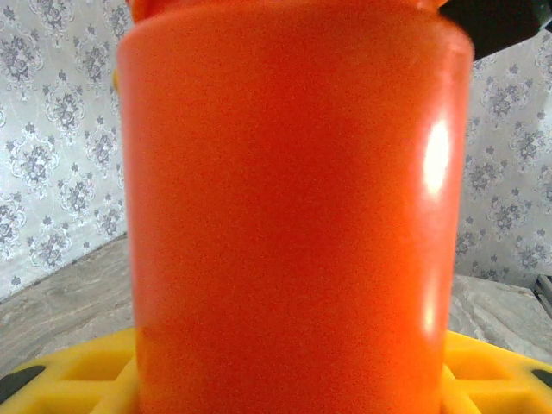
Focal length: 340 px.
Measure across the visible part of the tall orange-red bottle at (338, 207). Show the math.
True size ≈ 4.9 cm
Opposite edges: (128, 207), (459, 207)
Size in pixels = 459 - 128 = 331 px
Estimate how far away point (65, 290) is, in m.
0.461
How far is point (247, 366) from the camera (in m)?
0.046
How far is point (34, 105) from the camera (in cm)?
43.6
